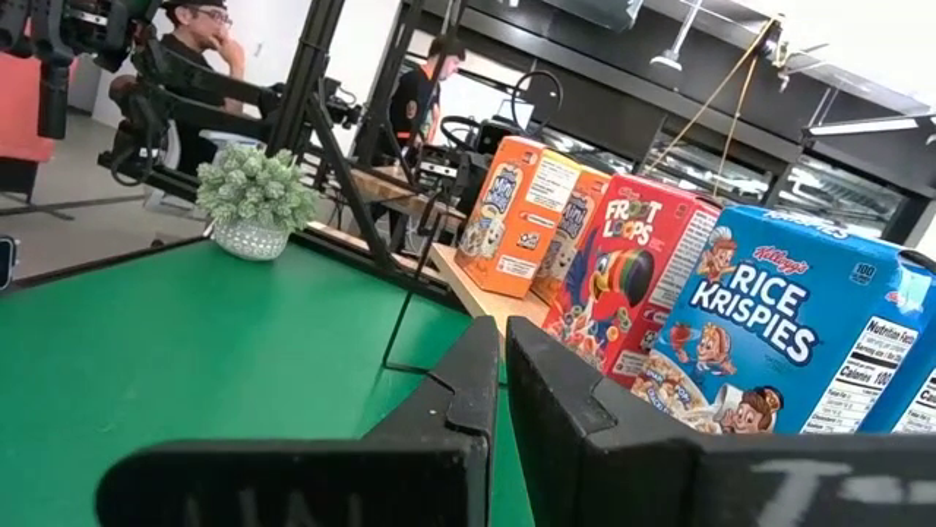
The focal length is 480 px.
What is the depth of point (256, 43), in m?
3.463
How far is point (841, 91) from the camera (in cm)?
393.9
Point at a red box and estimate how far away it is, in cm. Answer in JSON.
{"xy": [651, 226], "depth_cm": 26.7}
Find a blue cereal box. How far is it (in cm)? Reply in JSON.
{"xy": [787, 337], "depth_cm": 19.0}
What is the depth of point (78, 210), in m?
2.424
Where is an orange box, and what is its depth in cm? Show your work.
Pixel: (531, 180)
Endpoints: (485, 288), (545, 147)
Size in the image = √((545 − 485)² + (288 − 147)²) = 153 px
Real size ≈ 11.9 cm
Distance from the camera = focal length × real size ÷ size in the image = 480 × 11.9 ÷ 153 = 37.3 cm
